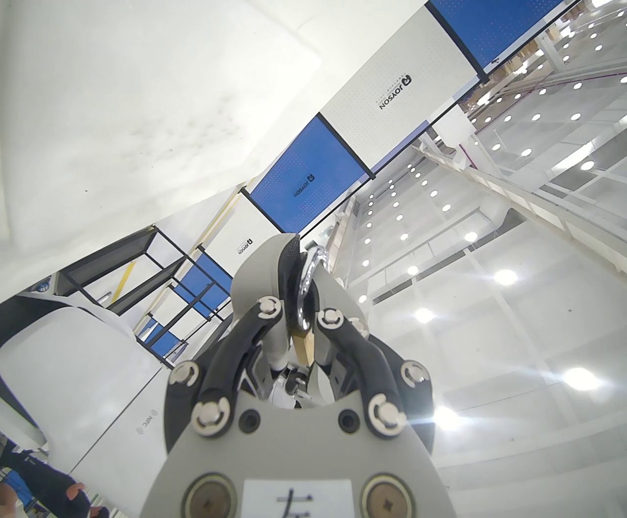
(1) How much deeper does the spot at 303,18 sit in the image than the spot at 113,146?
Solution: 4.4 centimeters
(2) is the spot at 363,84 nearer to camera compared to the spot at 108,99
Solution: No
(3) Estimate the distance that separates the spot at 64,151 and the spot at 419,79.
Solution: 321.8 centimeters
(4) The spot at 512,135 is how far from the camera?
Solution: 962.4 centimeters
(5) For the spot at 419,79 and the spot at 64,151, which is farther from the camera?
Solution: The spot at 419,79
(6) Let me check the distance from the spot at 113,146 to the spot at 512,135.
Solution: 1428.6 centimeters
